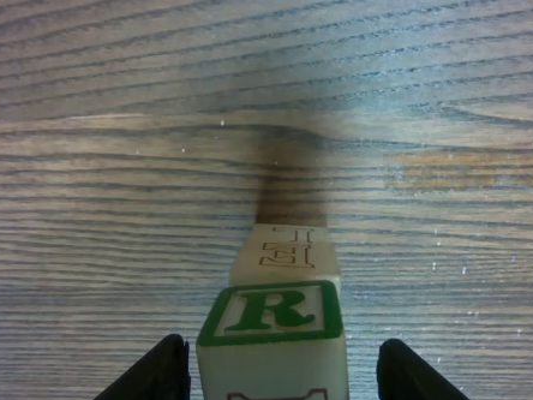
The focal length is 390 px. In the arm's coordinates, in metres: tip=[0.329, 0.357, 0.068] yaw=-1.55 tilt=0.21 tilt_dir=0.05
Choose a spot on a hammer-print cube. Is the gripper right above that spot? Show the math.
Hammer-print cube: at (270, 340)
Spot straight below the gripper: (292, 357)
Offset right in the image ~ -0.004 m
Offset up in the image ~ 0.013 m
Image right, in the arm's axes = (cos(yaw), sin(yaw)) = (cos(-1.55), sin(-1.55)) = (0.021, -1.000)
Image up, in the arm's axes = (-sin(yaw), cos(yaw)) = (1.000, 0.021)
Move = offset right * image right + offset up * image up = -0.004 * (0.021, -1.000) + 0.013 * (1.000, 0.021) = (0.013, 0.004) m
Target = tip + move = (0.329, 0.357) + (0.013, 0.004) = (0.342, 0.361) m
Length of the move = sqrt(0.013**2 + 0.004**2) = 0.014 m
Lined up (within 0.02 m)? 0.014 < 0.02, so yes
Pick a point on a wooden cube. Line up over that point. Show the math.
Wooden cube: at (287, 254)
Spot straight below the gripper: (292, 357)
Offset right in the image ~ -0.002 m
Offset up in the image ~ 0.017 m
Image right, in the arm's axes = (cos(yaw), sin(yaw)) = (cos(-1.55), sin(-1.55)) = (0.021, -1.000)
Image up, in the arm's axes = (-sin(yaw), cos(yaw)) = (1.000, 0.021)
Move = offset right * image right + offset up * image up = -0.002 * (0.021, -1.000) + 0.017 * (1.000, 0.021) = (0.017, 0.002) m
Target = tip + move = (0.329, 0.357) + (0.017, 0.002) = (0.346, 0.359) m
Length of the move = sqrt(0.017**2 + 0.002**2) = 0.017 m
Lined up before moving (within 0.02 m)? 0.017 < 0.02, so yes
